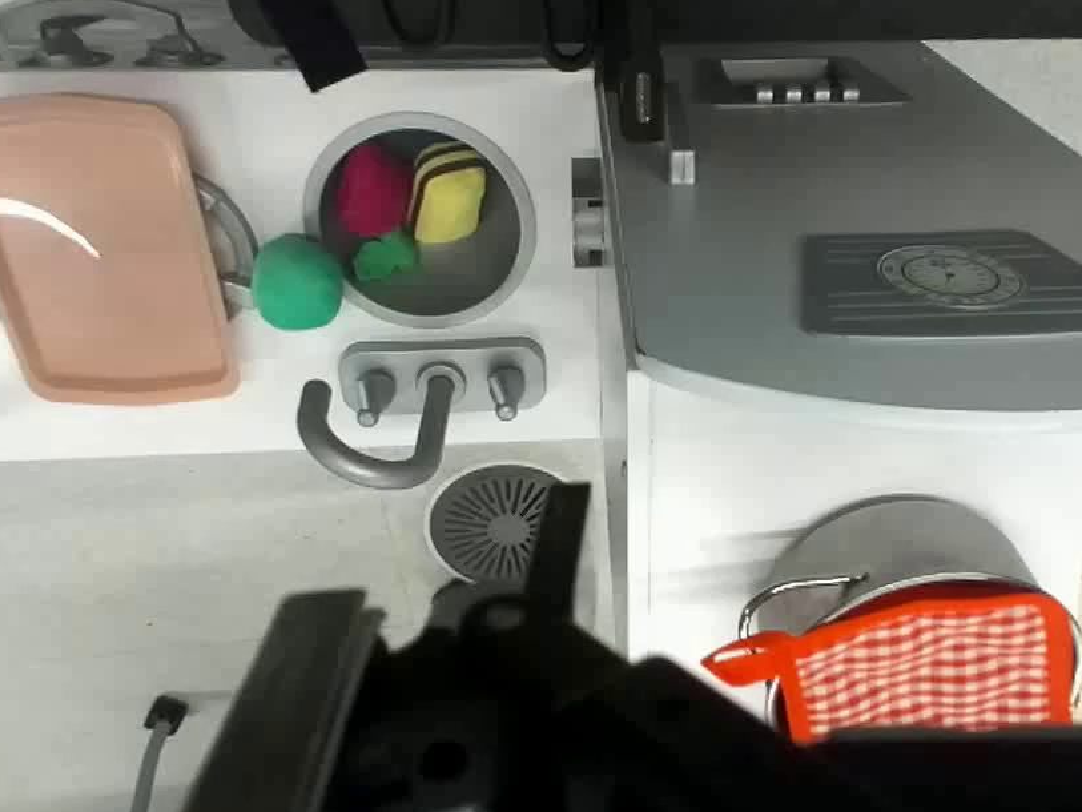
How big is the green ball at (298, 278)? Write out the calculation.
Actual size ≈ 6.6 cm
Opposite edges: (298, 234), (298, 329)
Size in the image = 329 - 234 = 95 px
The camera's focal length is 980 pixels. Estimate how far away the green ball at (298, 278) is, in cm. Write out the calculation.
Depth = focal length * actual size / size in the image = 980 * 6.6 / 95 = 68.1 cm
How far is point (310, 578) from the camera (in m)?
1.46
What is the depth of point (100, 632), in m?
1.49
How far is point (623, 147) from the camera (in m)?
0.53
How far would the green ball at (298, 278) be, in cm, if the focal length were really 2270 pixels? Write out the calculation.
Depth = focal length * actual size / size in the image = 2270 * 6.6 / 95 = 157.7 cm
